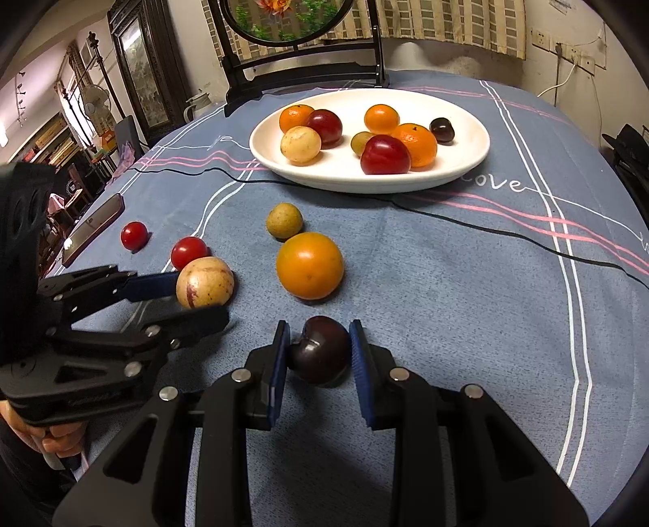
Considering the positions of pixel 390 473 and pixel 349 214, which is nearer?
pixel 390 473

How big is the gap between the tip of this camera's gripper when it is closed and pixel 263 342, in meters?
0.036

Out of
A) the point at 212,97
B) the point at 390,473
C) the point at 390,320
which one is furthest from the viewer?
the point at 212,97

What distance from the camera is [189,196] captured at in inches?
9.95

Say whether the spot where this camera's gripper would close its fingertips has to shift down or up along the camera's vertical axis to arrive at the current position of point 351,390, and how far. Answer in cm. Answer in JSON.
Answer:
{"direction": "down", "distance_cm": 2.5}

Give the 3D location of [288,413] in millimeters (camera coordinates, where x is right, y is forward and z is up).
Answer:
(-16, 108, -74)

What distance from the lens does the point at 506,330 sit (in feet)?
0.349

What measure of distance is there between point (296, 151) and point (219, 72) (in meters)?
1.457

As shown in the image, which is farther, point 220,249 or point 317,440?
point 220,249

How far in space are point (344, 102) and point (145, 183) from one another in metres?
0.344

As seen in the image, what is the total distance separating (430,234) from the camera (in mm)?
156

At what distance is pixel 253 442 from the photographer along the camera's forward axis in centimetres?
10.0

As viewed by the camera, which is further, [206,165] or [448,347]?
[206,165]

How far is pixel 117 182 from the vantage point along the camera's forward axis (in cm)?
36.1

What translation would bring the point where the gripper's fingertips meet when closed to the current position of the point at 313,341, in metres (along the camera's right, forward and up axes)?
(-0.004, -0.025, 0.003)

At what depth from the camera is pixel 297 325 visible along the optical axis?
138 millimetres

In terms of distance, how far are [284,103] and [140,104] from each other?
1.692 metres

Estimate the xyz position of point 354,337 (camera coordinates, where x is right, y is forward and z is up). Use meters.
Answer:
(0.014, 0.106, -0.032)

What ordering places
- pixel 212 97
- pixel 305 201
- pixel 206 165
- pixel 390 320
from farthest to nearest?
pixel 212 97, pixel 206 165, pixel 305 201, pixel 390 320

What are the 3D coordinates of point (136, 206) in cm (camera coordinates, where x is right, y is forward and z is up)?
(-27.6, 28.9, 8.7)

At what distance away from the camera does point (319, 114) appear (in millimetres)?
221

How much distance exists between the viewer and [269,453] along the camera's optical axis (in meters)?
0.095

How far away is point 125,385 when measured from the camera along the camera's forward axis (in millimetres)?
61

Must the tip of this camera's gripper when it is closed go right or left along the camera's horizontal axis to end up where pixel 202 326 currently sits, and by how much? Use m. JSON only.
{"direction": "left", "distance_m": 0.065}

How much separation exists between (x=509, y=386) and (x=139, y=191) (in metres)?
0.490

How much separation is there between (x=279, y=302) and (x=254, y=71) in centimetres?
141.1

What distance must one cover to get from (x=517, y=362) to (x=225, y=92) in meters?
1.683
